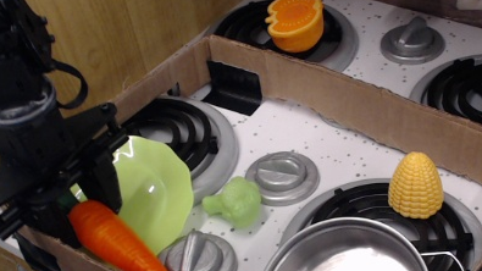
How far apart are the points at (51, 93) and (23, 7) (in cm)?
5.1
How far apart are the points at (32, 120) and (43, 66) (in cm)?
2.9
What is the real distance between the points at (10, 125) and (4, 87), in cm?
2.0
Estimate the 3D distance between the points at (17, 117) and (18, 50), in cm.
3.8
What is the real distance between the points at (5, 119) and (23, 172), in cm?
4.6
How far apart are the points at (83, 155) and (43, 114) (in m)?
0.07
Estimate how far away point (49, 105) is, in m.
0.40
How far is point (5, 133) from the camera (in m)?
0.41
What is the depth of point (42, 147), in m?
0.42
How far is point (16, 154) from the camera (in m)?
0.42
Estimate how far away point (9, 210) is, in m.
0.43
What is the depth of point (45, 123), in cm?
41.1
